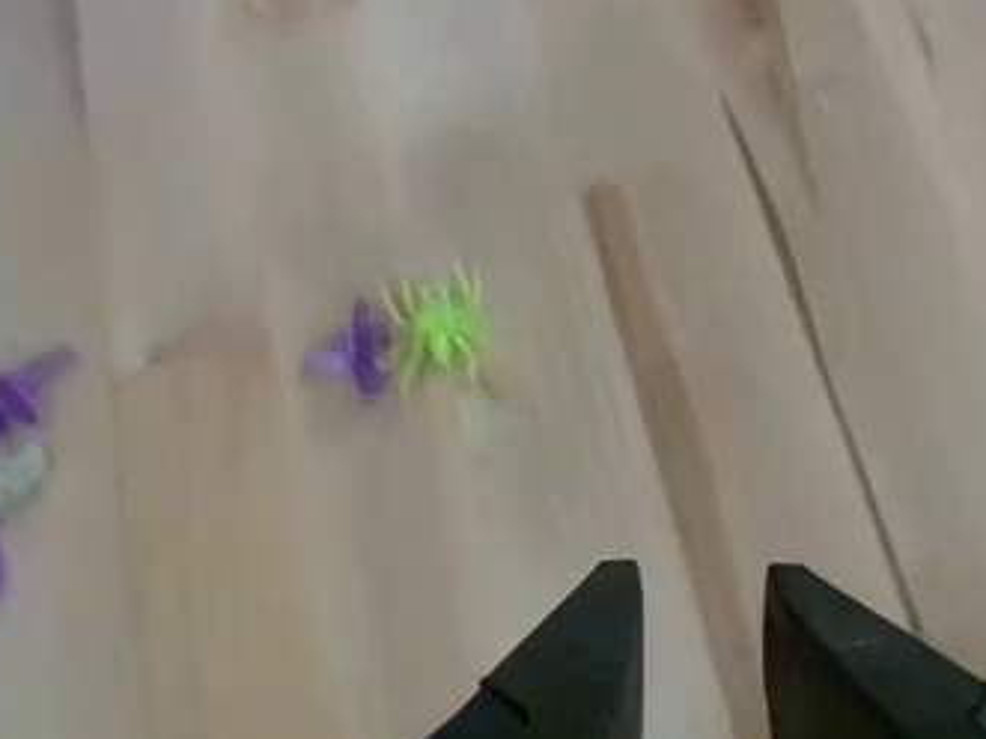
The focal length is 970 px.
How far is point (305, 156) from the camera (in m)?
0.265
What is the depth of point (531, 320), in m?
0.244
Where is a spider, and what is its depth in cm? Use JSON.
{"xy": [436, 311], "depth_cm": 24.7}
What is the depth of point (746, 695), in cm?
21.3
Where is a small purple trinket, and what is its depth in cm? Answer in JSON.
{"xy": [350, 356], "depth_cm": 24.6}
